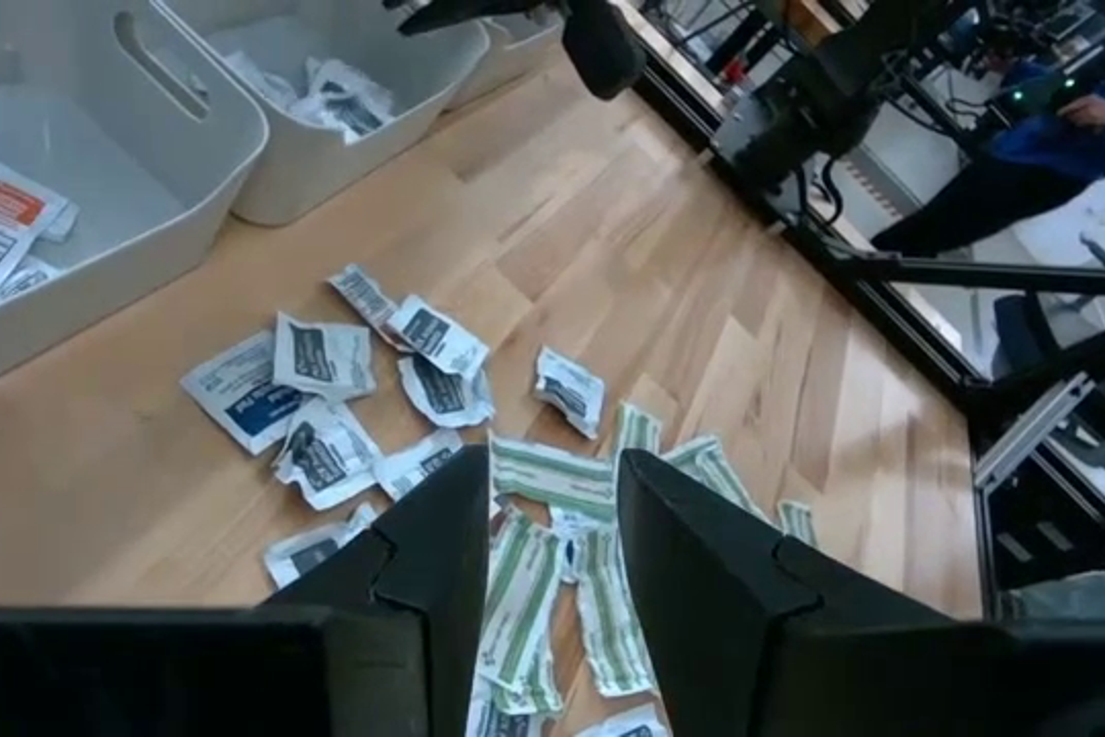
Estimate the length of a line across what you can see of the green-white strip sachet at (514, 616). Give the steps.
Actual span ~ 8.0 cm
Endpoints: (498, 685), (536, 526)
Span in pixels = sqrt((536 - 498)**2 + (685 - 526)**2) = 163 px
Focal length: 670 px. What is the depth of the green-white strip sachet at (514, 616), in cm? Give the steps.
Depth = focal length * actual span / span in pixels = 670 * 8.0 / 163 = 32.9 cm
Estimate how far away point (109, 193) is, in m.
0.311
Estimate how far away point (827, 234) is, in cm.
71.3
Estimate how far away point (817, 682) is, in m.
0.053
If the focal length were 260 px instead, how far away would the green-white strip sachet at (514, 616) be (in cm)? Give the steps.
Depth = focal length * actual span / span in pixels = 260 * 8.0 / 163 = 12.8 cm
